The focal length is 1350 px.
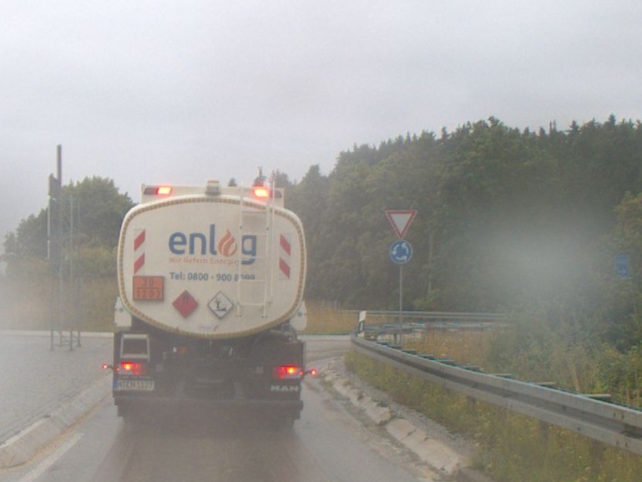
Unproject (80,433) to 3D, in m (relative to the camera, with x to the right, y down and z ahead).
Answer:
(-2.98, 2.26, 16.46)

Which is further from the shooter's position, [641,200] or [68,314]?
[641,200]

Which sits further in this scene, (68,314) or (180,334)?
(180,334)

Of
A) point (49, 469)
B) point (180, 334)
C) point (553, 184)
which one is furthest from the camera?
point (553, 184)

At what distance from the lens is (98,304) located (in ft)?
54.8

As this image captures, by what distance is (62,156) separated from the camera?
16.6m

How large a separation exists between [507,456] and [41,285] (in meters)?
4.94

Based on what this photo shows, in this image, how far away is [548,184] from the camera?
264 ft

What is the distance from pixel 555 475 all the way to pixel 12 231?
19.4 ft

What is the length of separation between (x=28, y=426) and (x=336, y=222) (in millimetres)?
5035

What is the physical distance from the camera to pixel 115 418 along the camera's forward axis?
654 inches

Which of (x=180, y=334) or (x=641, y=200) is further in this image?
(x=641, y=200)

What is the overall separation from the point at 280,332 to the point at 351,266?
1.20 metres

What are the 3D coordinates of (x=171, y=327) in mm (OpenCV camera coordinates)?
(-1867, 1033, 16723)

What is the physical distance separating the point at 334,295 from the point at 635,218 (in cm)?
6038

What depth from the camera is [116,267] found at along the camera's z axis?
16709mm

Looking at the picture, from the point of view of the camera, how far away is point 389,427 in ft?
54.7

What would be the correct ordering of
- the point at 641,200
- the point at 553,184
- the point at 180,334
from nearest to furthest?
the point at 180,334, the point at 641,200, the point at 553,184

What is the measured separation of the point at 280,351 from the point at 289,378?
0.39 meters

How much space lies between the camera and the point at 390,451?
642 inches

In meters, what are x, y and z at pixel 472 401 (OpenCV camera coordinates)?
(1.99, 2.00, 17.89)

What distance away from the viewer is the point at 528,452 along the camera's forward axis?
13312mm

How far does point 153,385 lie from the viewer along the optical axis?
54.5ft
